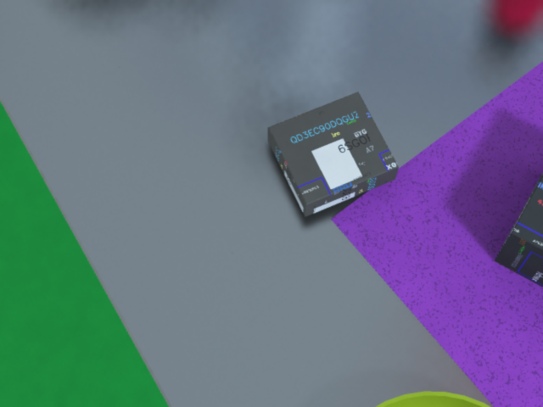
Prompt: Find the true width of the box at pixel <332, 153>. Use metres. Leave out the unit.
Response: 0.086

